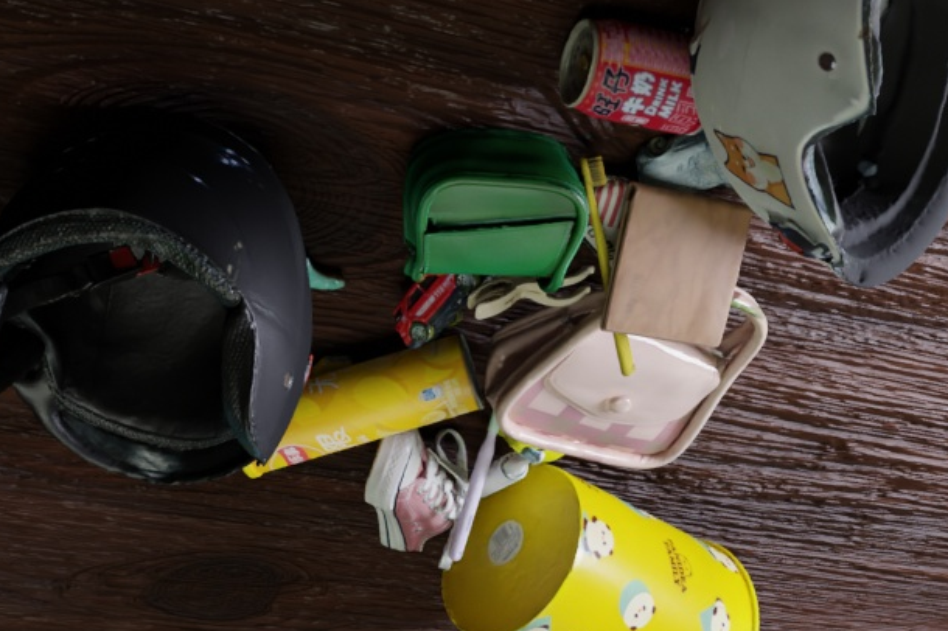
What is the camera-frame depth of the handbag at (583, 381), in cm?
118.9
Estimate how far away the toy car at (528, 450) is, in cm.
135.1
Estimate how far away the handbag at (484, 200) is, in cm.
104.7
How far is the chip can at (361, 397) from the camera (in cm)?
122.8
